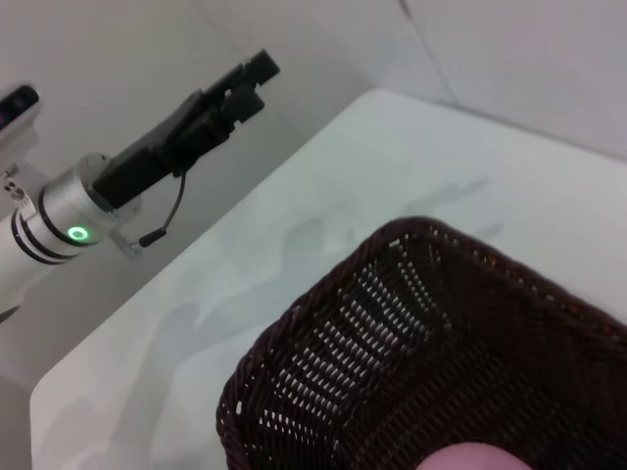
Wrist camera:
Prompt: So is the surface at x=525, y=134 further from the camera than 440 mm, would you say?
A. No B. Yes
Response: B

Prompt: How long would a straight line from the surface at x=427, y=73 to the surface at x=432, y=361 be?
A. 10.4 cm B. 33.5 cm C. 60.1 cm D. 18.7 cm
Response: B

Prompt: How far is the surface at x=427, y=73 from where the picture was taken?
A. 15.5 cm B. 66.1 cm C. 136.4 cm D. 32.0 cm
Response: B

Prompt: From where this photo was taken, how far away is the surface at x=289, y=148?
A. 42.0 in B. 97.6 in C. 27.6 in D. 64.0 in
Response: A

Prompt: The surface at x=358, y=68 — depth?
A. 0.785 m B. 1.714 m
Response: A

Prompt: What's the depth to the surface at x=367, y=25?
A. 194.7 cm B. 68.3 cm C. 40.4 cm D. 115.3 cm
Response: B

